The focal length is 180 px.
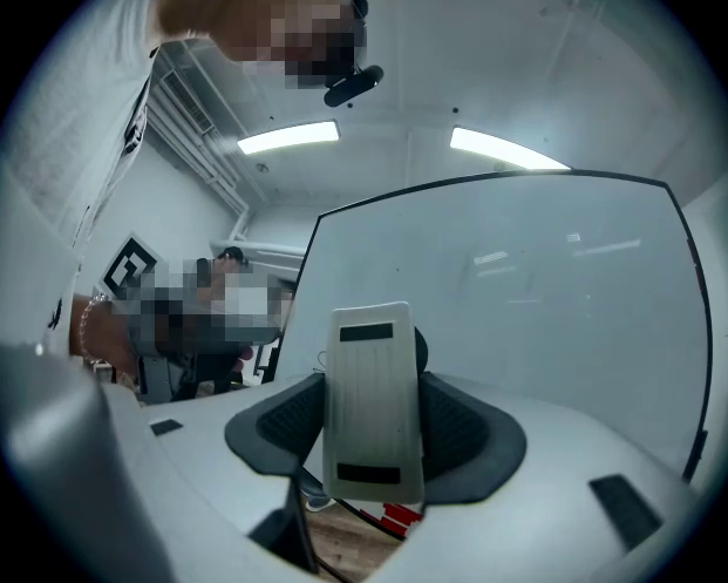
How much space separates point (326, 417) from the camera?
83mm

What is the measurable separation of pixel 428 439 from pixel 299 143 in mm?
2070

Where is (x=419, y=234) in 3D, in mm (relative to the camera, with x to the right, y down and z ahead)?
(134, -141, 411)

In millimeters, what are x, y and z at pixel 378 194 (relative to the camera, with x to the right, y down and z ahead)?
(196, -1403, 2365)

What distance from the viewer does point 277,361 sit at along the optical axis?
0.573m

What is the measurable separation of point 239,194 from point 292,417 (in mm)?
3446

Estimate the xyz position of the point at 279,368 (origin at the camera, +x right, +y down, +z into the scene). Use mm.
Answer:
(-291, 265, 554)

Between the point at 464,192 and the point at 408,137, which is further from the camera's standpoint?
the point at 408,137

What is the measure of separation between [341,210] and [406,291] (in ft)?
1.428

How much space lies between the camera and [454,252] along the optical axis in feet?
1.136

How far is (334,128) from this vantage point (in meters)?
1.189

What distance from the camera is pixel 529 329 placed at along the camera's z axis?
0.227 m

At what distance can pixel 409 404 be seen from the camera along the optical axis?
0.075m

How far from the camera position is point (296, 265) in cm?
225.8

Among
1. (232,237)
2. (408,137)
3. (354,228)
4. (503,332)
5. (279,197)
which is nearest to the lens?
(503,332)

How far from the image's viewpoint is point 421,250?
394 millimetres

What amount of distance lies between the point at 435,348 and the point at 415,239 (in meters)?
0.255

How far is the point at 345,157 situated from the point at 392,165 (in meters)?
0.593

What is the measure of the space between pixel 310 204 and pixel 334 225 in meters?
2.470

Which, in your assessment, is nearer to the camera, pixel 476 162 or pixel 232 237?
pixel 476 162

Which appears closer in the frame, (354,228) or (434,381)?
(434,381)

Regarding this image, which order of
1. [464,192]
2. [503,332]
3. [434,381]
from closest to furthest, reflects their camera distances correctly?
1. [434,381]
2. [503,332]
3. [464,192]

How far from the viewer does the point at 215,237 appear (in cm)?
233.0
